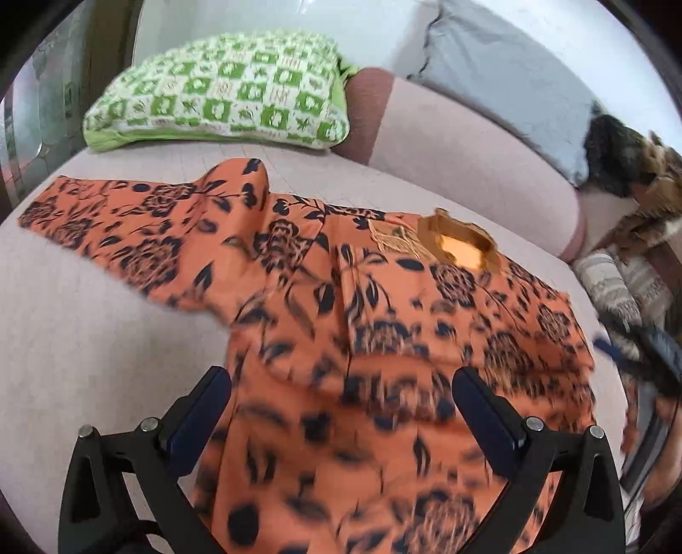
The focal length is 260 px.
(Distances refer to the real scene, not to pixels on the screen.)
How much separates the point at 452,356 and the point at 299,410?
0.127 m

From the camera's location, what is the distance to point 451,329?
0.706 feet

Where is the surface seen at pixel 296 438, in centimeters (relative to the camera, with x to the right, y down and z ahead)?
(-2.5, 8.4, 13.2)

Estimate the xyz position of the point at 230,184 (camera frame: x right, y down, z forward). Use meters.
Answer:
(-0.099, -0.097, 0.210)

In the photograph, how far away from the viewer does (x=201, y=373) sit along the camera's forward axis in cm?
14.9

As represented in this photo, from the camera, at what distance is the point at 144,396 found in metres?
0.124

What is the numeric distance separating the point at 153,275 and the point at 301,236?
139mm

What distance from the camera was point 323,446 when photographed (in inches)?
5.28

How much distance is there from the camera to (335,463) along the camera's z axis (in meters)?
0.129

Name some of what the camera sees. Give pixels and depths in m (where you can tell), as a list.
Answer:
- green-and-white checked cushion [222, 90]: 0.295 m
- grey cushion [503, 81]
- pale pink sofa seat [85, 341]

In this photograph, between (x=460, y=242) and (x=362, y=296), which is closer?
(x=362, y=296)

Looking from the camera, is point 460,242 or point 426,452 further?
point 460,242

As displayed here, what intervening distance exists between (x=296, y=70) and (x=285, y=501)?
53.1 centimetres

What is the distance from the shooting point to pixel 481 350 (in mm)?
209

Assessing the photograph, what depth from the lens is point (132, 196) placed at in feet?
0.744

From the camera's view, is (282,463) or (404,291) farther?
(404,291)

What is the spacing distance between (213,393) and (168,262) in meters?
0.139

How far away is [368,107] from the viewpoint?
44.7 centimetres
